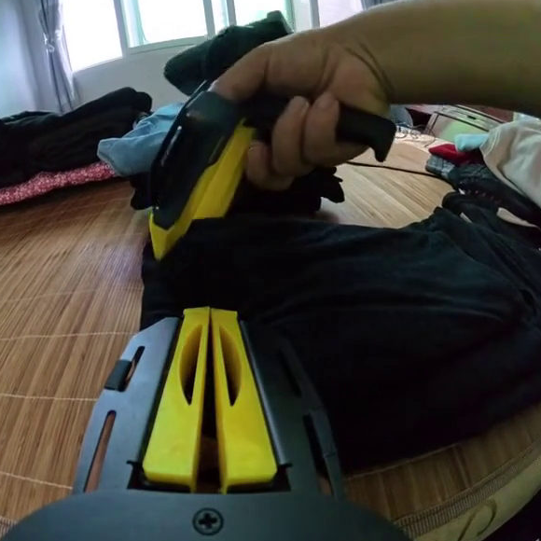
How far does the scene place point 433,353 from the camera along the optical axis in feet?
0.45

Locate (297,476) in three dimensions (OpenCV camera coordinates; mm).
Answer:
(10, 51, 55)

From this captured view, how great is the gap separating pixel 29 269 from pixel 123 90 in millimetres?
478

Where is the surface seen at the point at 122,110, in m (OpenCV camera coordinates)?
(-0.318, -0.397, 0.502)

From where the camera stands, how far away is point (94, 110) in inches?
18.51

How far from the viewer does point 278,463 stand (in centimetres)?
5.8

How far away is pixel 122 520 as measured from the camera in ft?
0.10

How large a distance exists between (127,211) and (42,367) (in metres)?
0.35

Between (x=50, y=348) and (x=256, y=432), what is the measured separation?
0.763 feet

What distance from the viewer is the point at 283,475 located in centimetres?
5.6

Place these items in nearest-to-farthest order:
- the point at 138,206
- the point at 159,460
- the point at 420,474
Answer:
the point at 159,460 < the point at 420,474 < the point at 138,206

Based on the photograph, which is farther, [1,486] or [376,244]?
[376,244]

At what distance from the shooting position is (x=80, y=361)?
0.17 metres

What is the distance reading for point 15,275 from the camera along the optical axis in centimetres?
26.9

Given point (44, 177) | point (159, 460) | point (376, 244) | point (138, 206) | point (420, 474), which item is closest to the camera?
point (159, 460)

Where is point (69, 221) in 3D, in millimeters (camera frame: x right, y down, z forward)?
(-384, -114, 415)

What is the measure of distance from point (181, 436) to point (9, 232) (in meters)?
0.67

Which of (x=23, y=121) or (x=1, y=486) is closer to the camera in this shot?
(x=1, y=486)

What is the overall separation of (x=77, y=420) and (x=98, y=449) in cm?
13.7

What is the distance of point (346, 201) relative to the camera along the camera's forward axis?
0.49m

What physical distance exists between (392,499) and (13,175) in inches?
36.21

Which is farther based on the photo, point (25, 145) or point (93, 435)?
point (25, 145)

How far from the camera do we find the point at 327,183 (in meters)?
0.41
